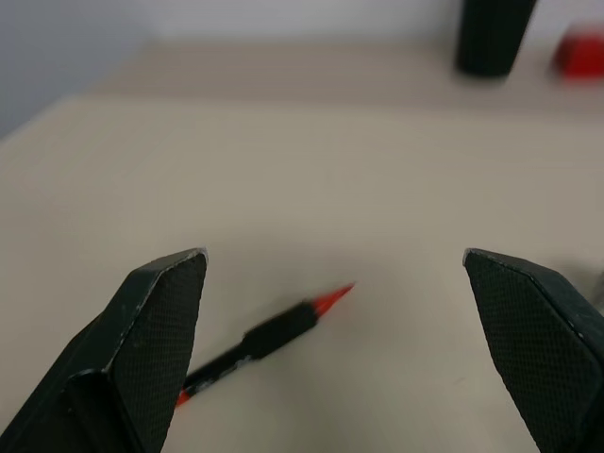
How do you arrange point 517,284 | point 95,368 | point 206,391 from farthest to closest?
point 206,391, point 517,284, point 95,368

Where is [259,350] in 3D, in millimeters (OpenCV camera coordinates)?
(-23, 65, 195)

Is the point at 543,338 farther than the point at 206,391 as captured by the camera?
No

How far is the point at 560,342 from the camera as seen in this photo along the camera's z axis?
0.210 feet

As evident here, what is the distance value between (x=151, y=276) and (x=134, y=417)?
0.082ft

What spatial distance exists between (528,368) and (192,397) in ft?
0.567

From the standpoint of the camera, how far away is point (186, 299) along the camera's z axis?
0.284ft

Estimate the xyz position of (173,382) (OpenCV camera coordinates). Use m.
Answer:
(-0.027, 0.032, 0.076)

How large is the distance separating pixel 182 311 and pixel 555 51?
51.2 centimetres

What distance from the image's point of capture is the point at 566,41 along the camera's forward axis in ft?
1.298

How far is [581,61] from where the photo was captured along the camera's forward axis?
1.243 feet

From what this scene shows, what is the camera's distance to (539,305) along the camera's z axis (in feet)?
0.226

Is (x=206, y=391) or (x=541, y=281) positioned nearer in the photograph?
(x=541, y=281)

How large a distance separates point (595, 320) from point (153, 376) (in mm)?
79

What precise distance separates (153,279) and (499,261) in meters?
0.076

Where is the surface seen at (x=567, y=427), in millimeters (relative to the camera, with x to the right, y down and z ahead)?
(45, 34, 62)

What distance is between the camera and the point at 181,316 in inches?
3.28

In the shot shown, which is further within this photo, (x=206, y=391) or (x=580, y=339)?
(x=206, y=391)

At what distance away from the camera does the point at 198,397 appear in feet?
0.643

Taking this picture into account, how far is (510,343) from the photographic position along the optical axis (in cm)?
8.0

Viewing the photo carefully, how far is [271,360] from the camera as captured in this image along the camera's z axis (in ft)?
0.674

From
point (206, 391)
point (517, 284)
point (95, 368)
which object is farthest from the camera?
point (206, 391)

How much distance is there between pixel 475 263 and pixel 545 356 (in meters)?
0.032
